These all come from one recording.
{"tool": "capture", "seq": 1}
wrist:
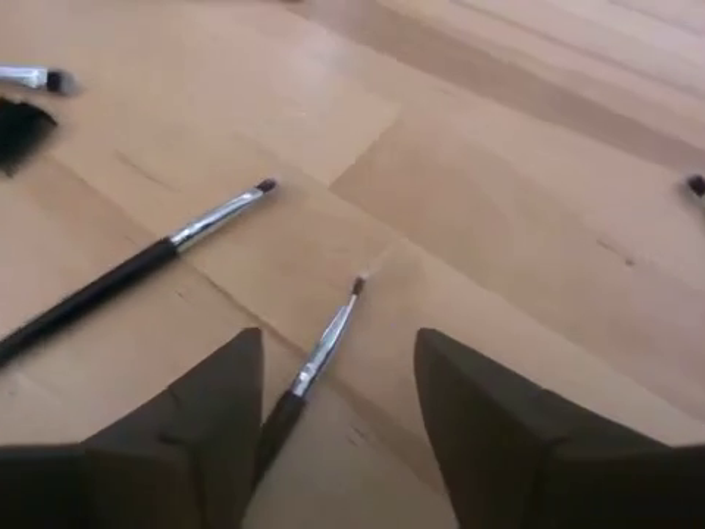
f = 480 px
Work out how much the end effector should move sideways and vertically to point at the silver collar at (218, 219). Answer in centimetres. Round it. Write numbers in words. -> Three centimetres left / two centimetres up.
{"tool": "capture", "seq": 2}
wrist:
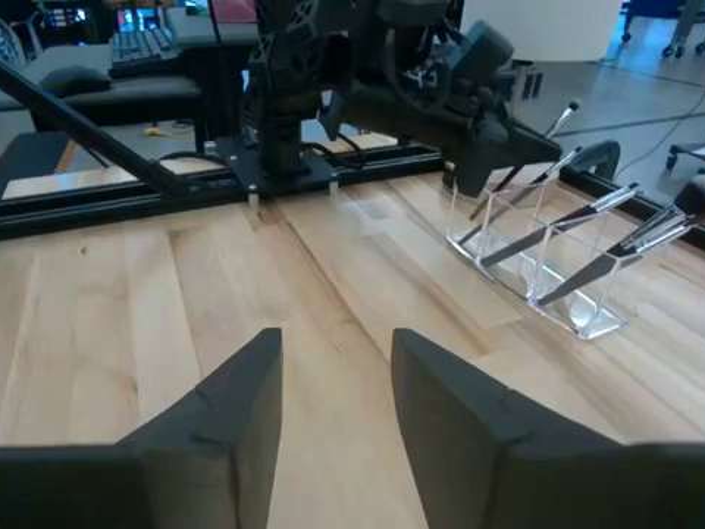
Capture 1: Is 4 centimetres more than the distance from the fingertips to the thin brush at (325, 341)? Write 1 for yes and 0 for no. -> 1
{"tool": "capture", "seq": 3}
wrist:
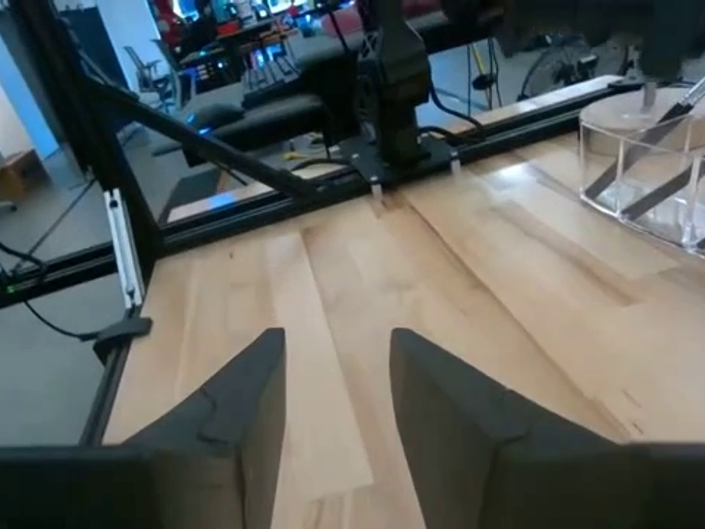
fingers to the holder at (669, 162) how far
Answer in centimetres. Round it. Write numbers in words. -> Forty-four centimetres.
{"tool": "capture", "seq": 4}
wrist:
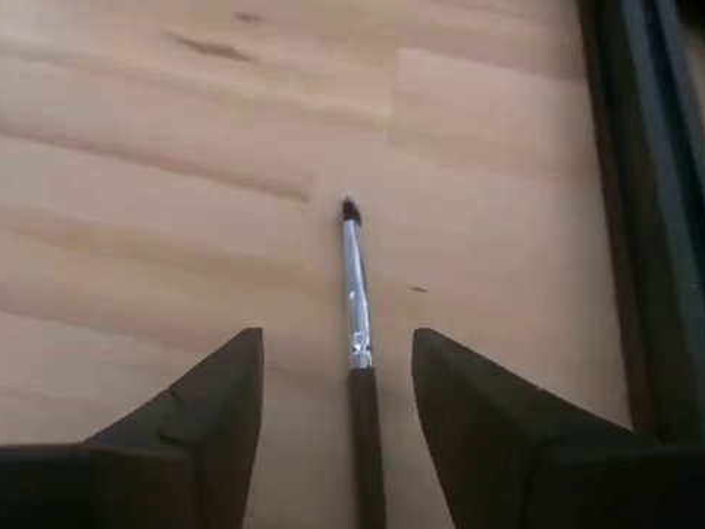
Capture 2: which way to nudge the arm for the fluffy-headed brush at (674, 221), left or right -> Right.
